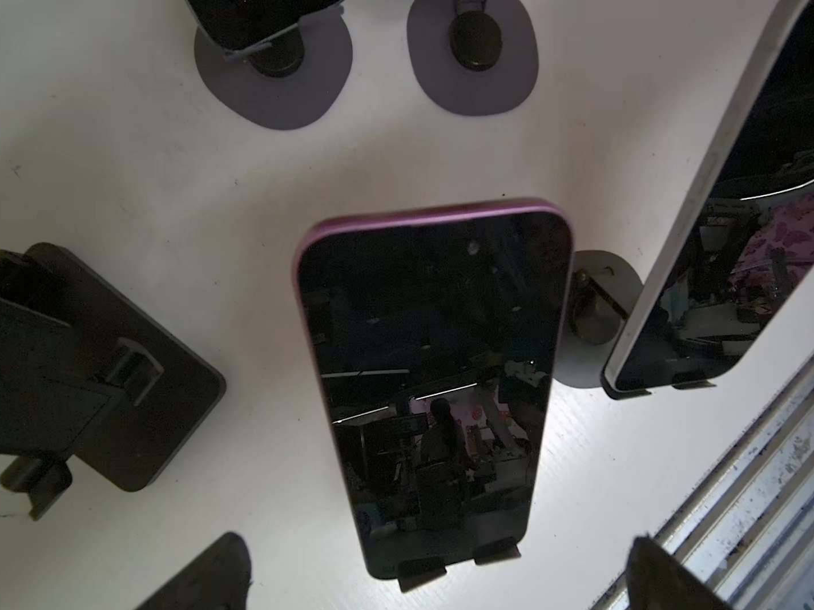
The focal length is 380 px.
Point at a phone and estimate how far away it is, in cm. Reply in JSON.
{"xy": [430, 293], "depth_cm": 9.8}
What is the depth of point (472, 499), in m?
0.149
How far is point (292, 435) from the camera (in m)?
0.215
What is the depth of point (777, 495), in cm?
26.1
